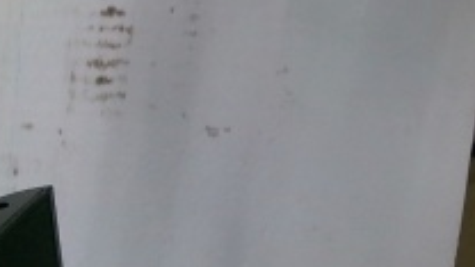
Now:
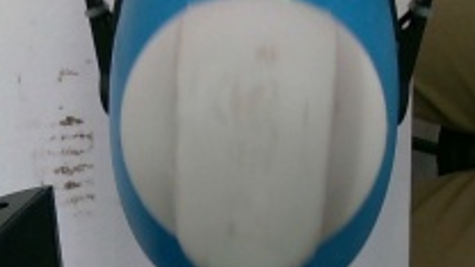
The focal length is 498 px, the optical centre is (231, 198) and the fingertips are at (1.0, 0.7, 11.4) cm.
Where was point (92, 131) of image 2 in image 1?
[132, 25]
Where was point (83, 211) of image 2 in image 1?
[112, 109]
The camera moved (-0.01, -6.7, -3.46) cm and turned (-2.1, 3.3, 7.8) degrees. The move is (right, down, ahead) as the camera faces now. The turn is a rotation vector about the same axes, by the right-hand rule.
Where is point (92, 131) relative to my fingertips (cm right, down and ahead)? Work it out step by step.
In image 1: (132, 25)
Lens distortion: small
Corrected for the turn = (132, 25) rotated by (2.1, -3.3, -7.8) degrees = (76, 19)
Shift in y = 19 − 131 = -112 px
Pixels from centre = 19 − 198 = -179 px
Depth = (focal length × move down − pixels from centre × move ahead) ÷ shift = (498 × (-6.7) − (-179) × (-3.46)) ÷ (-112) = (-3336.6 − 619.34) ÷ (-112) = -3955.94 ÷ (-112) = 35.3 cm
Right of the camera = (x − centre x) × depth ÷ focal length = (92 − 231) × 35.3 ÷ 498 = -9.9 cm
Down from the camera = (y − centre y) × depth ÷ focal length = (131 − 198) × 35.3 ÷ 498 = -4.7 cm
Offset = (right, down, depth) − fingertips = (-9.9, -4.7, 35.3) − (1.0, 0.7, 11.4) = (-10.9, -5.4, 23.9) cm
Between the fingers? no
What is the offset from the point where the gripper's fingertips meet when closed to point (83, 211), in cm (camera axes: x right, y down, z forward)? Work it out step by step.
In image 1: (112, 109)
Lens distortion: small
Corrected for the turn = (112, 109) rotated by (2.1, -3.3, -7.8) degrees = (68, 108)
Shift in y = 108 − 211 = -103 px
Pixels from centre = 108 − 198 = -90 px
Depth = (focal length × move down − pixels from centre × move ahead) ÷ shift = (498 × (-6.7) − (-90) × (-3.46)) ÷ (-103) = (-3336.6 − 311.4) ÷ (-103) = -3648 ÷ (-103) = 35.4 cm
Right of the camera = (x − centre x) × depth ÷ focal length = (83 − 231) × 35.4 ÷ 498 = -10.5 cm
Down from the camera = (y − centre y) × depth ÷ focal length = (211 − 198) × 35.4 ÷ 498 = 0.9 cm
Offset = (right, down, depth) − fingertips = (-10.5, 0.9, 35.4) − (1.0, 0.7, 11.4) = (-11.5, 0.2, 24.0) cm
Between the fingers? no
